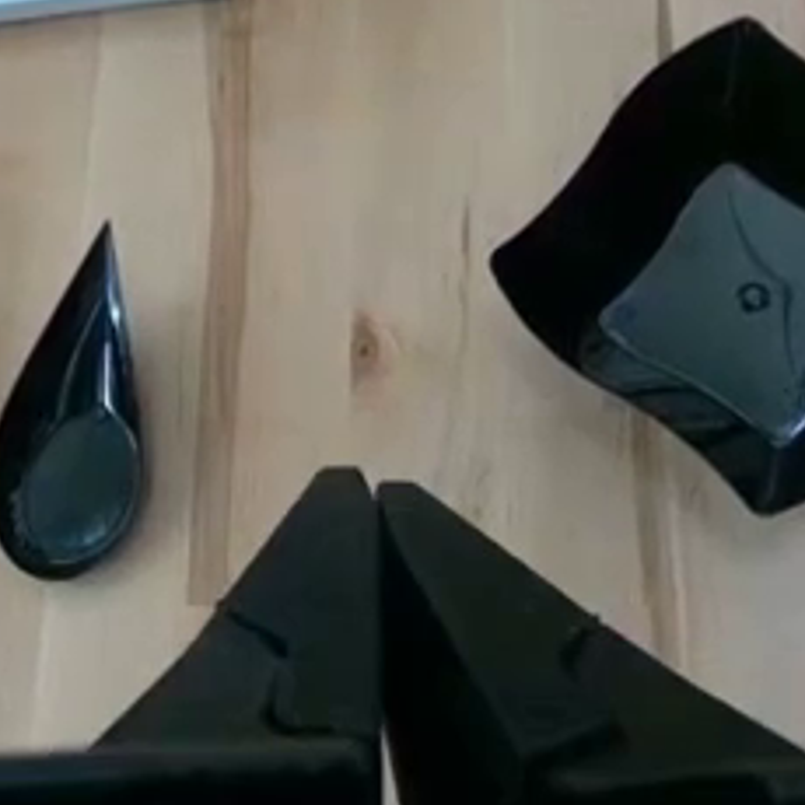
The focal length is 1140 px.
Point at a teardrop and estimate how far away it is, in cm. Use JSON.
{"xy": [71, 404], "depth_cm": 31.6}
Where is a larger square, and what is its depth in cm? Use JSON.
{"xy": [775, 302], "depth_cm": 26.4}
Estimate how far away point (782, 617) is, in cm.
24.9
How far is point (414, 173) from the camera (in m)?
0.315
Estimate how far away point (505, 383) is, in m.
0.288
